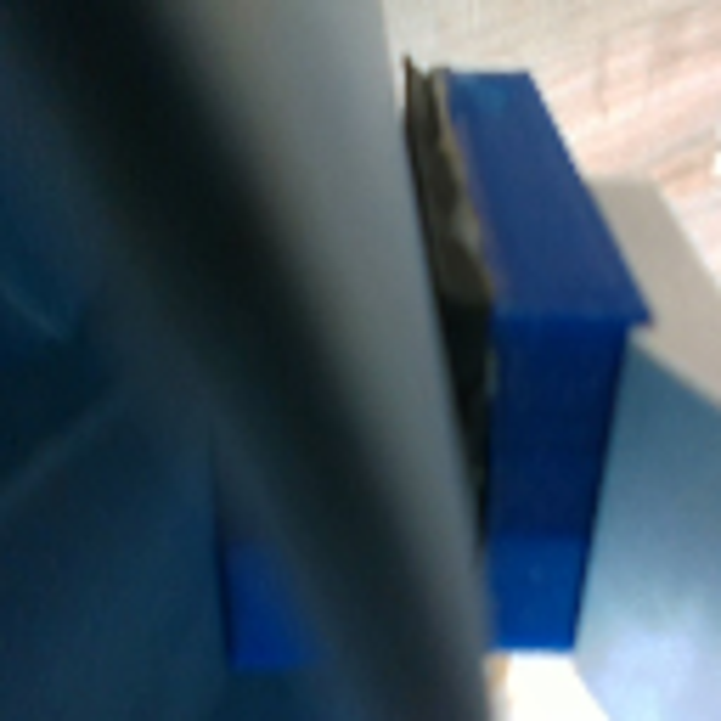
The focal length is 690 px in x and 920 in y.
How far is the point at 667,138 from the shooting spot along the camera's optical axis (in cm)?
16.0

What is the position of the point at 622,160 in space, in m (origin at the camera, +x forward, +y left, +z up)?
(0.159, -0.059, 0.034)

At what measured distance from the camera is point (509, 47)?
14.0 cm

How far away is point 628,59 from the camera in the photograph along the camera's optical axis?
148mm

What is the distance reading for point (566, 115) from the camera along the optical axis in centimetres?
15.0

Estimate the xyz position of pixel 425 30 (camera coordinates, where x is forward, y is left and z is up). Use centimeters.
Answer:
(13.4, -1.2, 4.7)

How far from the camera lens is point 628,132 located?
15.6 cm

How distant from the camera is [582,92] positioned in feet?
0.488

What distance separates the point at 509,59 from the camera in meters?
0.141

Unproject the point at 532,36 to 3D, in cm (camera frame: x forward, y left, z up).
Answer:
(14.0, -3.4, 4.8)

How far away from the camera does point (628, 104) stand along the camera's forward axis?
0.153 metres

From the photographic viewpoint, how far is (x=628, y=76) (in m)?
0.150
